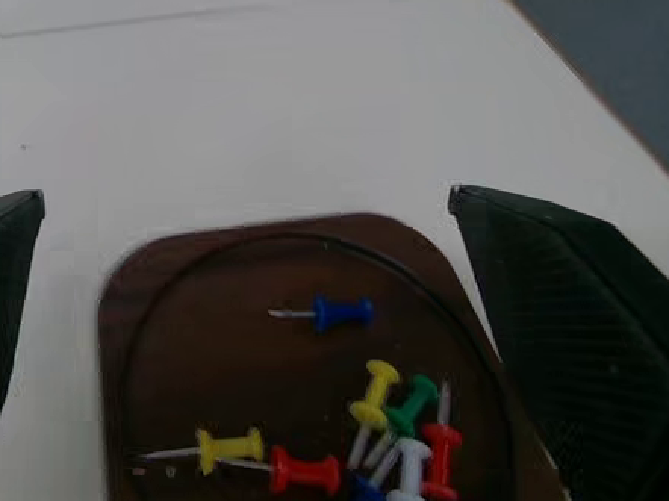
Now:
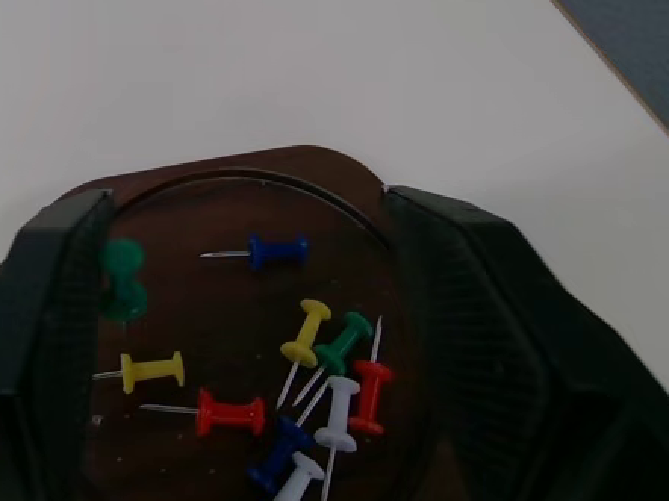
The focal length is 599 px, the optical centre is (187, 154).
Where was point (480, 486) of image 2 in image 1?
on the gripper
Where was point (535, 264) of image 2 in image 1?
on the gripper
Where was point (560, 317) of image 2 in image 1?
on the gripper
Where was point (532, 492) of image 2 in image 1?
on the gripper
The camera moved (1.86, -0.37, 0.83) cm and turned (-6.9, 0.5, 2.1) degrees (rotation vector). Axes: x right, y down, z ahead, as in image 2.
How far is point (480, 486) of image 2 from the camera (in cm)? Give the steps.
Match in image 1: it moves with the camera, so can't triangulate
Estimated depth ≈ 7.0 cm
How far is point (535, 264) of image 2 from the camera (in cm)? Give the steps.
Match in image 1: it moves with the camera, so can't triangulate
Estimated depth ≈ 6.9 cm
